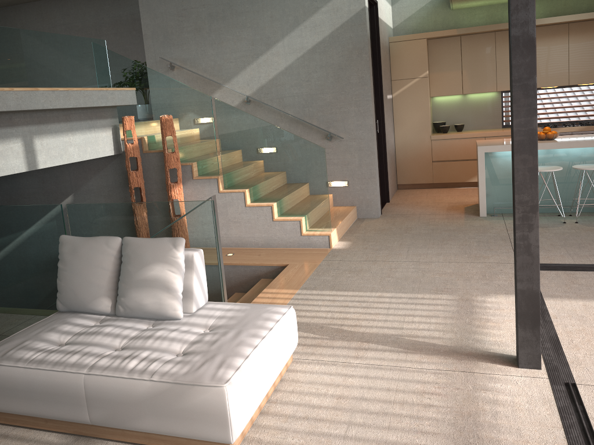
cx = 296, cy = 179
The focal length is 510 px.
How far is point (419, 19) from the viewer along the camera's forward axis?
8850mm

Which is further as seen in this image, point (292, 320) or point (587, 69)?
point (587, 69)

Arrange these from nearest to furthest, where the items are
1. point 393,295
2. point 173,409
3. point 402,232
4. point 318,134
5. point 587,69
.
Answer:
point 173,409
point 393,295
point 402,232
point 318,134
point 587,69

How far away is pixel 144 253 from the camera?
3183 millimetres

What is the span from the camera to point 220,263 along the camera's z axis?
3809 millimetres

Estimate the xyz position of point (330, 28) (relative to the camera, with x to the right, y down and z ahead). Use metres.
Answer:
(0.44, -1.97, 6.70)

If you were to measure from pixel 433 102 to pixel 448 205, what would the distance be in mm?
2459

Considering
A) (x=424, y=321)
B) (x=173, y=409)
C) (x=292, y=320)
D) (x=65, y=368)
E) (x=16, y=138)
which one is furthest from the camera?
(x=16, y=138)

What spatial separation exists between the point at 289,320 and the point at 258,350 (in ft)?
1.53

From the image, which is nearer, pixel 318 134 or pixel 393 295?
pixel 393 295

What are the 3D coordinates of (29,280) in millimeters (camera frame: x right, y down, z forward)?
(-2305, 868, 4414)

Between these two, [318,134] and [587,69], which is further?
[587,69]

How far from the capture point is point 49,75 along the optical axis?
512 centimetres

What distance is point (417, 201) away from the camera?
7766 mm

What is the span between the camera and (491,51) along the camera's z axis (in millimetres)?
8230

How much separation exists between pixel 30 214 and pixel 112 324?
1734 mm

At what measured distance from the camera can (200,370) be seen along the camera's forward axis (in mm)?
2441

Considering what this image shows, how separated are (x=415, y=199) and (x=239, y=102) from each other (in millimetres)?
3066

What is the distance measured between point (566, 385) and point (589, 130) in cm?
611

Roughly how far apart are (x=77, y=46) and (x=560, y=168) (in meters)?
5.55

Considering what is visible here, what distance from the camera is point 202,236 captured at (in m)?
3.82

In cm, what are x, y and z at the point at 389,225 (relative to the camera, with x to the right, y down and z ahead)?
(117, 58, 647)

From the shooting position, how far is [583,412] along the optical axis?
2.55 metres
